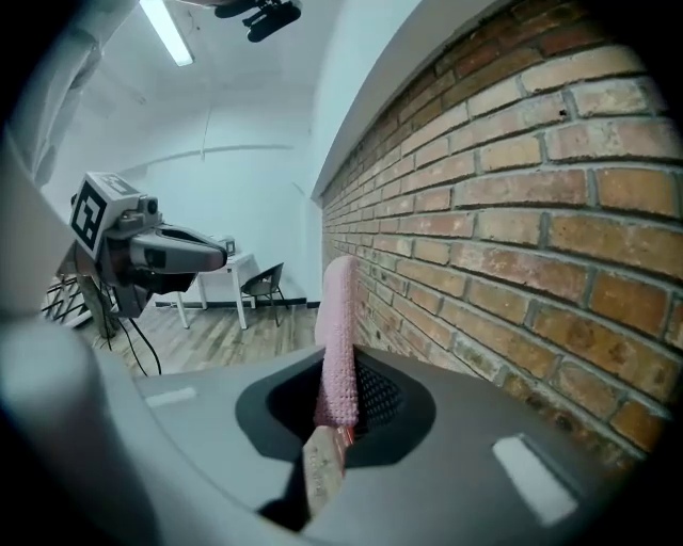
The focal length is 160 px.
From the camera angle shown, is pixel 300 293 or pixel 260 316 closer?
pixel 260 316

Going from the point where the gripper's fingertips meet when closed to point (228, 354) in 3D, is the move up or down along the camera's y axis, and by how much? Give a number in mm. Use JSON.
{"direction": "down", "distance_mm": 716}

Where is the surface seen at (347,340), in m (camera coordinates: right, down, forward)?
(0.004, 0.043, 0.091)

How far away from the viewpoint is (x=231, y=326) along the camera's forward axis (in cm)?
158.8

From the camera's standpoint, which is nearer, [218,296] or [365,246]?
[365,246]

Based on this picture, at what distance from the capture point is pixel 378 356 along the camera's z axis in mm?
83

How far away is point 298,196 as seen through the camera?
192.2cm

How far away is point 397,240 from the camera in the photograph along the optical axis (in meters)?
0.475

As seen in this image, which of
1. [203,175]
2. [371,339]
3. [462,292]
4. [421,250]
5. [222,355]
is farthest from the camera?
[203,175]

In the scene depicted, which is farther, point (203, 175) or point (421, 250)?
point (203, 175)

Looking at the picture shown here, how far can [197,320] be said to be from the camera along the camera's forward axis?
1597mm

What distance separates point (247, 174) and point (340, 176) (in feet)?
4.761

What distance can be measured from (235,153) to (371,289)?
2.351m

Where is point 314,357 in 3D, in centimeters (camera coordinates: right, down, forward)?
(-1.5, 5.1, 8.5)

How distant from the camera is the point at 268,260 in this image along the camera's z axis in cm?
201.3

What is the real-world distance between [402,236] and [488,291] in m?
0.282

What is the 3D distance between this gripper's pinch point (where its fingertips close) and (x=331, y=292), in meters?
0.036

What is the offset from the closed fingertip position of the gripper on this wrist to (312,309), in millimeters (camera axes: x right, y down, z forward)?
(-367, 507, 2012)

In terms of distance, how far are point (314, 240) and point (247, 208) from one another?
957 mm

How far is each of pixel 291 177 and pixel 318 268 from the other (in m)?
1.220

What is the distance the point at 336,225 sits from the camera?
1.220 m

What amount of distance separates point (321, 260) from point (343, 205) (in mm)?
1076

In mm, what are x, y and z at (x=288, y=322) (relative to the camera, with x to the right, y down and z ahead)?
(-600, 637, 1791)

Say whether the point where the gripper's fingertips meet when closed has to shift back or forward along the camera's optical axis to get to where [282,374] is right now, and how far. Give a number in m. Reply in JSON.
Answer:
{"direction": "back", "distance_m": 0.042}

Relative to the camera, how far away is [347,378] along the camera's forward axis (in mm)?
74

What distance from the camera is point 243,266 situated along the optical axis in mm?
1949

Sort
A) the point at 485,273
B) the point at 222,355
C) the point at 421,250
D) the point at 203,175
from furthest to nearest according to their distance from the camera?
the point at 203,175, the point at 222,355, the point at 421,250, the point at 485,273
